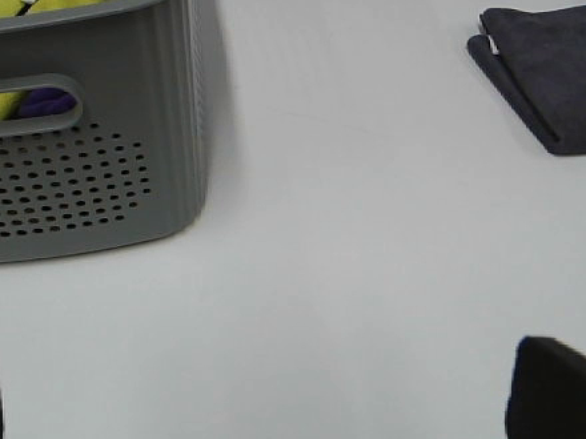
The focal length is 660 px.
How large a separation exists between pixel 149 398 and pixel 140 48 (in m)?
0.19

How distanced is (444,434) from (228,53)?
35.9 cm

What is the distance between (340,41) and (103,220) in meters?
0.29

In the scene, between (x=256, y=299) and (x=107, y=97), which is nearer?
(x=107, y=97)

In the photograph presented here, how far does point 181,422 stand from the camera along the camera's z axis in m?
0.36

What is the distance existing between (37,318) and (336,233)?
199mm

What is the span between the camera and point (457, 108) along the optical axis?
0.53 m

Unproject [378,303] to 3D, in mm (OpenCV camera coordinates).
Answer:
(53, 52, 411)

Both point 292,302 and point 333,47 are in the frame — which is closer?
point 292,302

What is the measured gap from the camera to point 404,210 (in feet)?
1.51

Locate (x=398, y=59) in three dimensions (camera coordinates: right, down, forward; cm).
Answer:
(9.0, -13.7, 56.8)

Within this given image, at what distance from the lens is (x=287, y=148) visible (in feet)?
1.63

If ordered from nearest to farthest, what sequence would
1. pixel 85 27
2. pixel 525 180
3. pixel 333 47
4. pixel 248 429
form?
pixel 85 27, pixel 248 429, pixel 525 180, pixel 333 47

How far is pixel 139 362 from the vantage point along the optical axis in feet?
1.25

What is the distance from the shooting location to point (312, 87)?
1.782 feet

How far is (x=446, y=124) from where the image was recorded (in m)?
0.52

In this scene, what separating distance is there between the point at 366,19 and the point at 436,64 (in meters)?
0.08

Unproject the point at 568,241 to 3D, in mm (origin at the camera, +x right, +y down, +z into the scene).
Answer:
(180, 14, 446)

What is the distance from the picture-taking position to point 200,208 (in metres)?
0.45

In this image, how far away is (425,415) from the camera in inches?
14.44

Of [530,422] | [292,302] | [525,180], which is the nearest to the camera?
[530,422]

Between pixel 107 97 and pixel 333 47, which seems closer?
pixel 107 97

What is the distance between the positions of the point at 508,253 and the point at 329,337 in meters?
0.13
